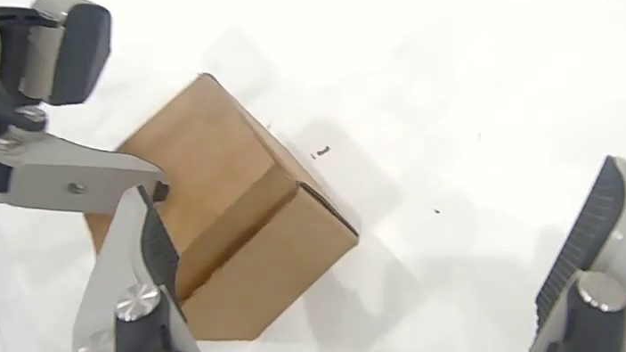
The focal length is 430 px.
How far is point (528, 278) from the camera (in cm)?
19.9
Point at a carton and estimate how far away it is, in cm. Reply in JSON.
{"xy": [231, 219], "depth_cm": 14.8}
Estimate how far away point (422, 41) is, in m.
0.269
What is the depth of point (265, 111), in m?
0.278
